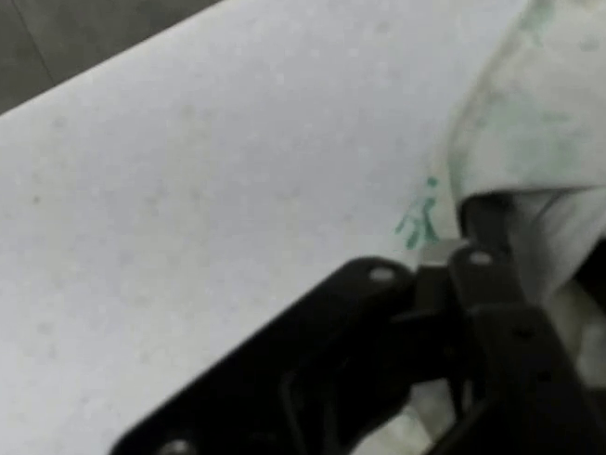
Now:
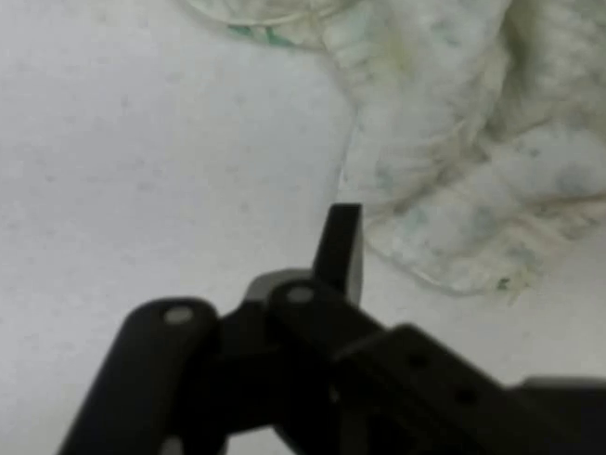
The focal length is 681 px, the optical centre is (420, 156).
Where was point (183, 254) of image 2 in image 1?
out of view
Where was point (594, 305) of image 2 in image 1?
out of view
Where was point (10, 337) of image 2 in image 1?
out of view
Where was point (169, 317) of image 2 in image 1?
on the gripper
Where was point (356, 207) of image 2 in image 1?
on the gripper
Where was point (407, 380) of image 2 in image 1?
on the gripper
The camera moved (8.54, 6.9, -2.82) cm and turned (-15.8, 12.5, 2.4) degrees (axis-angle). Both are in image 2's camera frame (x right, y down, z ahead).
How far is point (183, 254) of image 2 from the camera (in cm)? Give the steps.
Same point in image 1: out of view, so can't triangulate
Depth ≈ 26.8 cm
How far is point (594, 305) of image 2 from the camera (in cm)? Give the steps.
Same point in image 1: out of view, so can't triangulate
Depth ≈ 30.2 cm
